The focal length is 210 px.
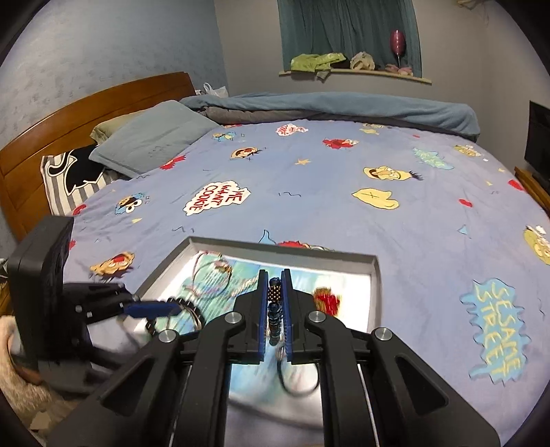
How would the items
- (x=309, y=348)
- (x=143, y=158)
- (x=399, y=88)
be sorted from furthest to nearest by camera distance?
(x=399, y=88) → (x=143, y=158) → (x=309, y=348)

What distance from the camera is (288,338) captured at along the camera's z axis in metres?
0.07

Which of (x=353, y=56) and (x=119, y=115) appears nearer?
(x=119, y=115)

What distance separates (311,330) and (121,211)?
25.94 inches

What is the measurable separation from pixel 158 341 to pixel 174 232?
1.255 ft

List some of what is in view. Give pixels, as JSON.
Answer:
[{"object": "dark blue bead bracelet", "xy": [274, 292]}]

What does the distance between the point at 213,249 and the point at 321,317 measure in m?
0.28

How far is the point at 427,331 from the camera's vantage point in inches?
6.52

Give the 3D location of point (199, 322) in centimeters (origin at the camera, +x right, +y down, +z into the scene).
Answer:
(-8.6, 11.6, 22.4)

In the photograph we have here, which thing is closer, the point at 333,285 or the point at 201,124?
the point at 333,285

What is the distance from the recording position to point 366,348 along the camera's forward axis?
6.3 cm

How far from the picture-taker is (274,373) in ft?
0.56

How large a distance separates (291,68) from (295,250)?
2.20 meters

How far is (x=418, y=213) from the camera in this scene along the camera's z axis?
1.079 ft

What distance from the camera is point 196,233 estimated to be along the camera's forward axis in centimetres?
39.3

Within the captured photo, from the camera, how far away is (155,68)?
115.5cm

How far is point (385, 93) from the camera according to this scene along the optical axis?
5.211ft

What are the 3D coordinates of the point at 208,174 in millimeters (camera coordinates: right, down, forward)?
(-200, -162, 628)
